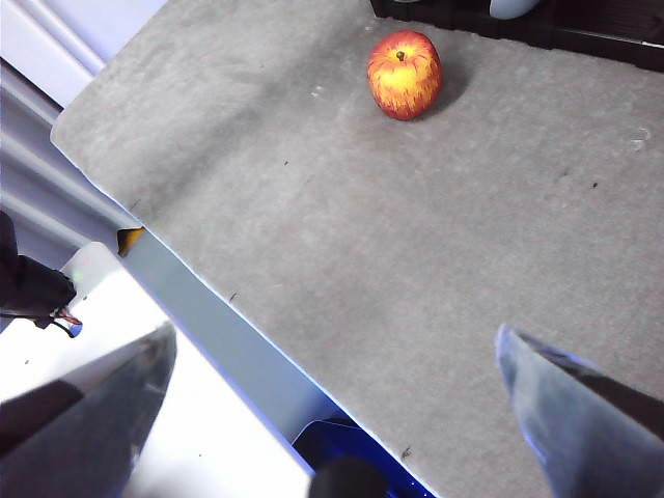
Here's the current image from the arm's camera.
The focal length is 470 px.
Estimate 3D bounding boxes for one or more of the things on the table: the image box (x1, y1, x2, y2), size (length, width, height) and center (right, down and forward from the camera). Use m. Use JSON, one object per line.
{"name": "red apple", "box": [367, 30, 442, 120], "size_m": [0.061, 0.057, 0.064], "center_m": [0.074, -0.157, 0.442]}

